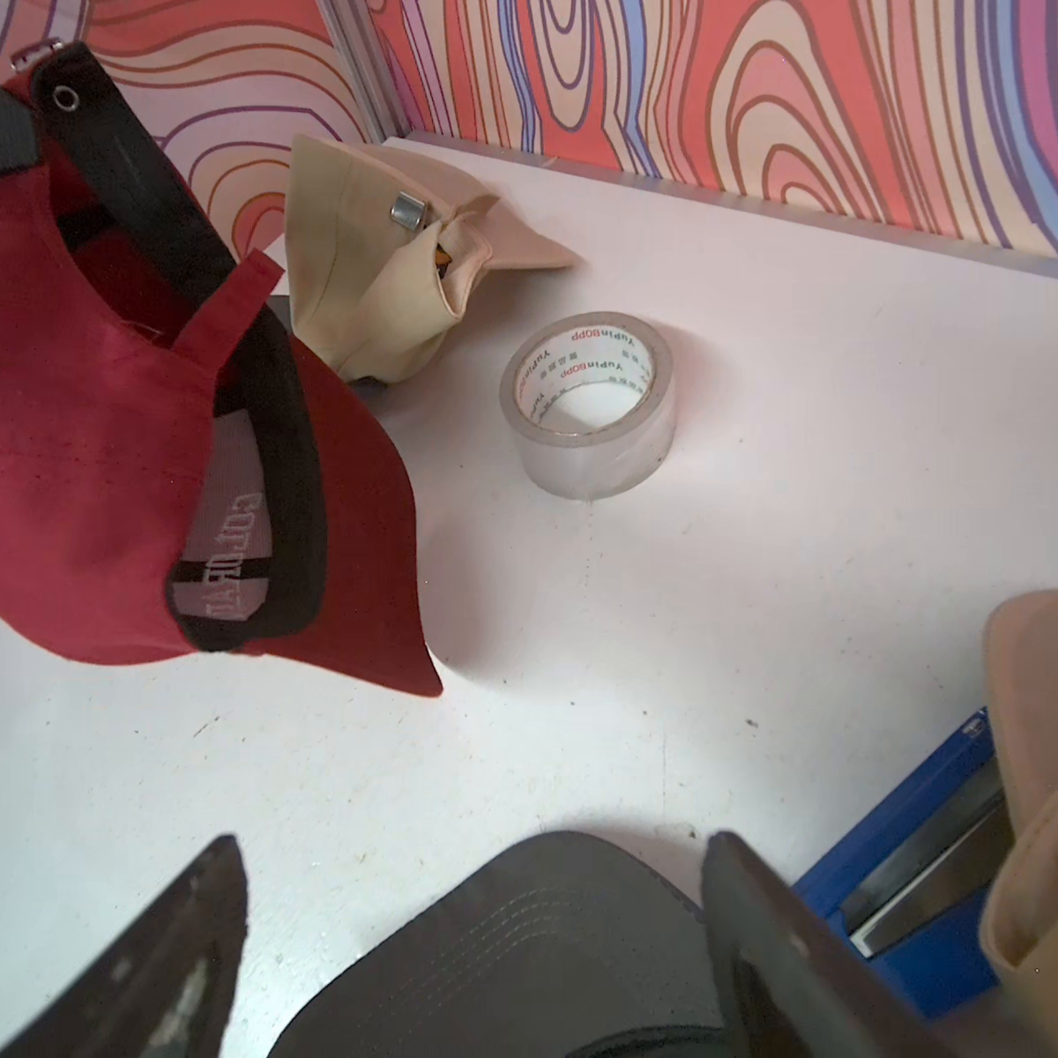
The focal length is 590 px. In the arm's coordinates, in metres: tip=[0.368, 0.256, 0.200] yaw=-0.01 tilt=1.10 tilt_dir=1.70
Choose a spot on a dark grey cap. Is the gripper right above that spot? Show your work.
Dark grey cap: at (532, 943)
Going straight down, the gripper lands at: (602, 935)
Error right in the picture ≈ -0.028 m
Error up in the picture ≈ -0.002 m
Picture right, in the arm's axes = (cos(yaw), sin(yaw)) = (cos(-0.01), sin(-0.01)) = (1.000, -0.010)
Picture up, in the arm's axes = (-sin(yaw), cos(yaw)) = (0.010, 1.000)
Move = error right × picture right + error up × picture up = -0.028 × (1.000, -0.010) + (-0.002) × (0.010, 1.000) = (-0.028, -0.002) m
New position = tip + move = (0.368, 0.256) + (-0.028, -0.002) = (0.340, 0.254) m
Distance to move = √((-0.028)² + (-0.002)²) = 0.028 m
Lined up (within 0.02 m)? 0.028 ≥ 0.02, so no
